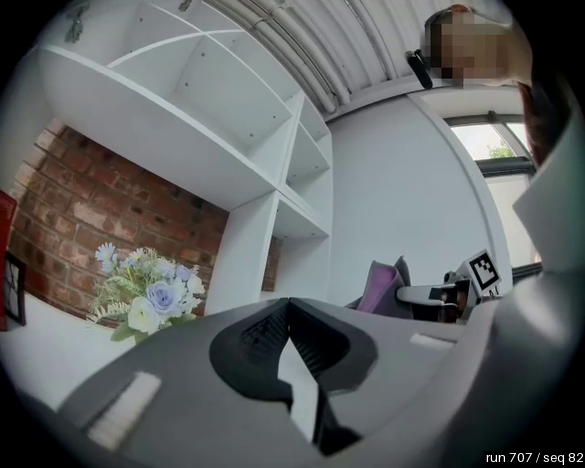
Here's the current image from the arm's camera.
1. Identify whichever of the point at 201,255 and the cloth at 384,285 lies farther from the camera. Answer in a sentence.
Of the point at 201,255 and the cloth at 384,285, the camera is farther from the point at 201,255.
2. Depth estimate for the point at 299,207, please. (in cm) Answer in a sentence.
The camera sees the point at 299,207 at a depth of 35.3 centimetres.
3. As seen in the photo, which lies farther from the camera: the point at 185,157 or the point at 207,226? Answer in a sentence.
Of the two, the point at 185,157 and the point at 207,226, the farther is the point at 207,226.
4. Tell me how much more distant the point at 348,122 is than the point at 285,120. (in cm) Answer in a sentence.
Along the optical axis, the point at 348,122 is offset behind the point at 285,120 by 73.6 centimetres.
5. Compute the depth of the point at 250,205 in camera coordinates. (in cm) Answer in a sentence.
Along the camera's viewing axis, the point at 250,205 is 34.7 centimetres out.
